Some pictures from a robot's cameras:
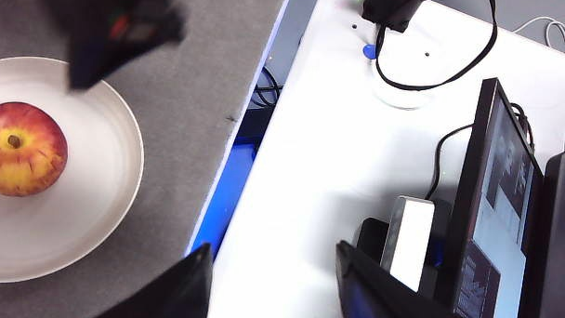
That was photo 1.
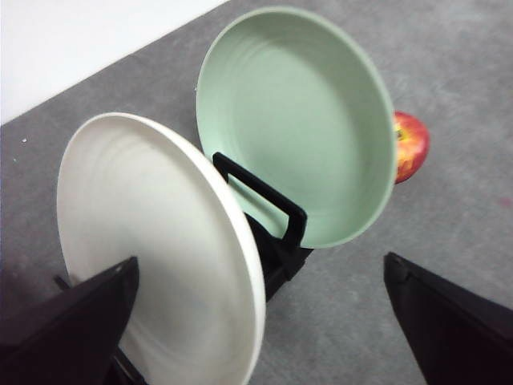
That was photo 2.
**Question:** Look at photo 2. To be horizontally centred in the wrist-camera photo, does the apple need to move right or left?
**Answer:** Left.

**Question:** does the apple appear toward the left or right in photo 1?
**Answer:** Left.

